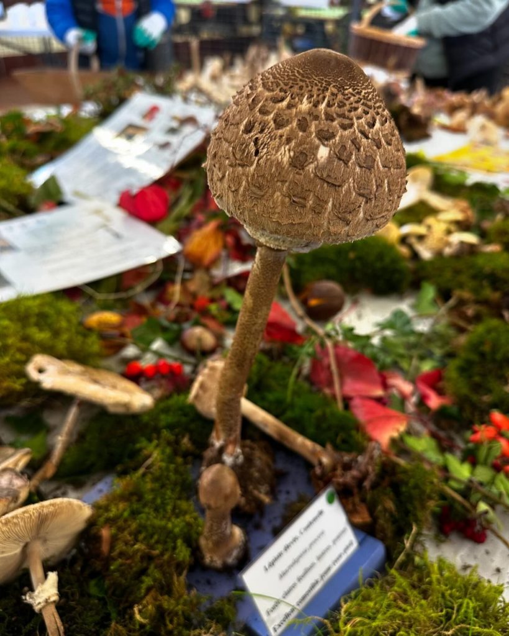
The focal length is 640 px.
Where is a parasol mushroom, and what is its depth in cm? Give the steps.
Pixel: (298, 186)
Opposite edges: (224, 462), (339, 55)
Span in pixels = √((339 - 224)² + (462 - 55)²) = 423 px
Physical span ≈ 22.0 cm
Depth = focal length × physical span / span in pixels = 640 × 22.0 / 423 = 33.3 cm
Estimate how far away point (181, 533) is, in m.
0.41
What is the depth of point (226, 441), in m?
0.45
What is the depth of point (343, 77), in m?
0.34
